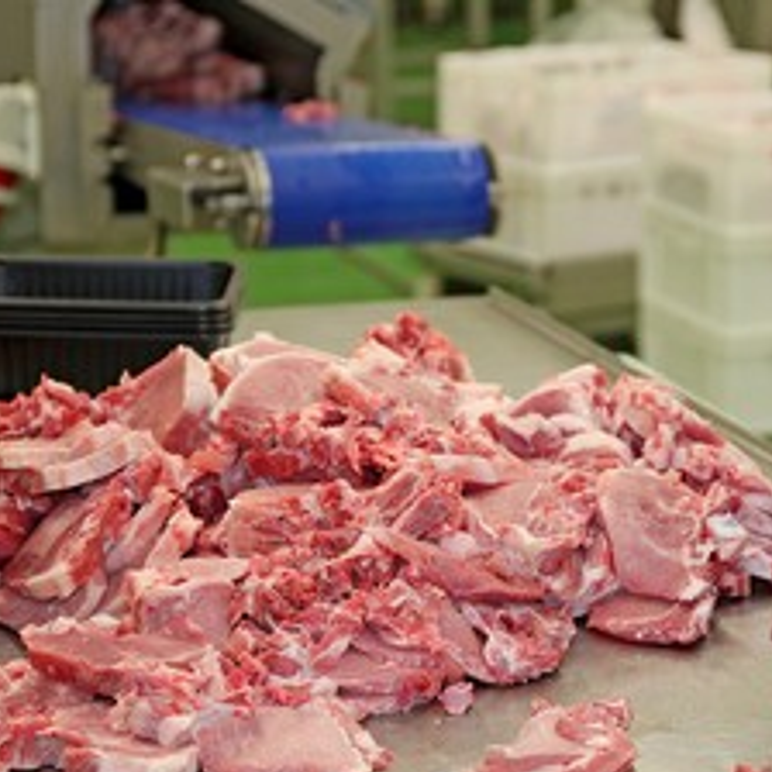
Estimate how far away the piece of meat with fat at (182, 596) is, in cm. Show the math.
Opposite edges: (115, 605), (242, 605)
Physical size ≈ 10.6 cm
Apparent size = 242 - 115 = 127 px
Focal length ≈ 2520 px
Distance from the camera = focal length * physical size / apparent size = 2520 * 10.6 / 127 = 210.3 cm
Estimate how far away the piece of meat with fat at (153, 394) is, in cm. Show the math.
Opposite edges: (107, 389), (202, 440)
Physical size ≈ 10.3 cm
Apparent size = sqrt((202 - 107)^2 + (440 - 389)^2) = 108 px
Distance from the camera = focal length * physical size / apparent size = 2520 * 10.3 / 108 = 240.3 cm
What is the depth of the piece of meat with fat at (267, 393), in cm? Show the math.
Opposite edges: (214, 409), (338, 359)
Physical size ≈ 12.7 cm
Apparent size = sqrt((338 - 214)^2 + (409 - 359)^2) = 134 px
Distance from the camera = focal length * physical size / apparent size = 2520 * 12.7 / 134 = 238.8 cm
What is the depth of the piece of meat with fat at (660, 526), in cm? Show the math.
Opposite edges: (653, 471), (653, 598)
Physical size ≈ 11.3 cm
Apparent size = 598 - 471 = 127 px
Distance from the camera = focal length * physical size / apparent size = 2520 * 11.3 / 127 = 224.2 cm
